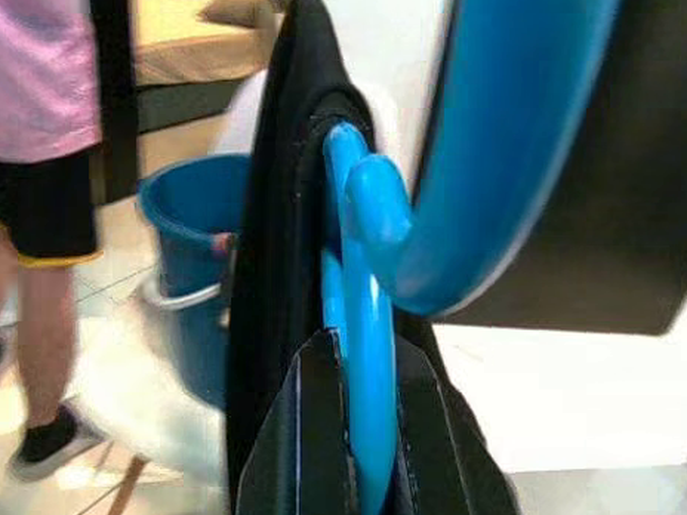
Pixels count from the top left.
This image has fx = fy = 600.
What distance separates the spot at pixel [24, 224] from the camera, in inches? Number only.
31.1
What is the distance between the camera and the person at [5, 83], in inches? Number only.
26.1
Between the spot at pixel [102, 474] and the spot at pixel [333, 506], which is at greater depth?
spot at pixel [102, 474]
Estimate how far from the lens the spot at pixel [55, 228] is. In inches, please. Number only.
31.6
Tell me the distance from the viewpoint to the spot at pixel [18, 481]. In inches, please. Number only.
40.1
